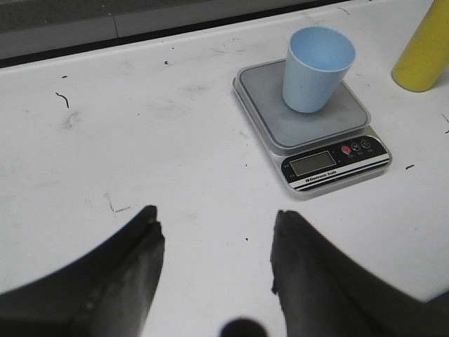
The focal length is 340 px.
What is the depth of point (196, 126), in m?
0.466
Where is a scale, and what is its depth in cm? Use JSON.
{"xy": [323, 151], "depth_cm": 42.9}
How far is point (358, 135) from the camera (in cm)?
44.7
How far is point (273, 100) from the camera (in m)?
0.450
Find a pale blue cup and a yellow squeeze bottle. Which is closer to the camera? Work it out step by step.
Pale blue cup: pixel (320, 57), depth ≈ 42.7 cm
Yellow squeeze bottle: pixel (423, 61), depth ≈ 49.1 cm
Depths: 42.7 < 49.1
Answer: pale blue cup
